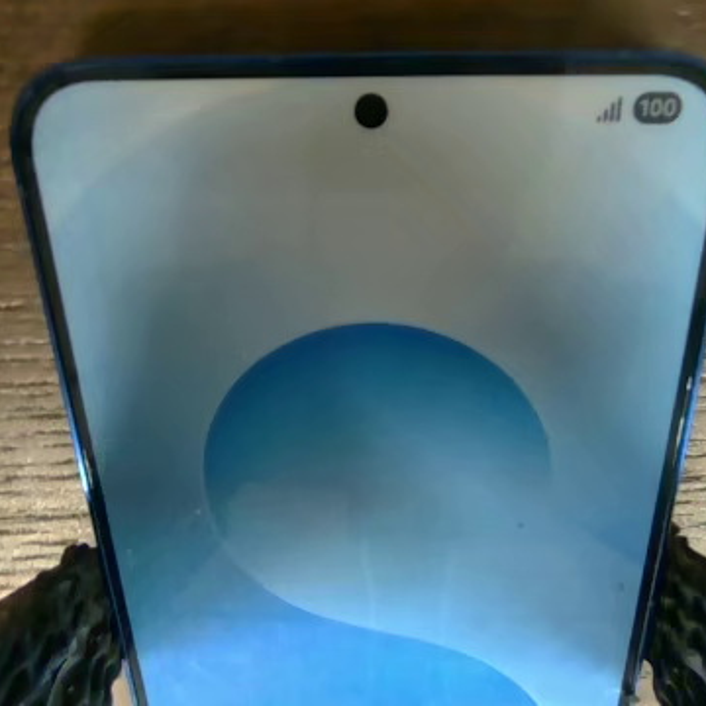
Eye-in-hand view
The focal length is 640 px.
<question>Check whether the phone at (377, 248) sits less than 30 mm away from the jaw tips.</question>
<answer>nope</answer>
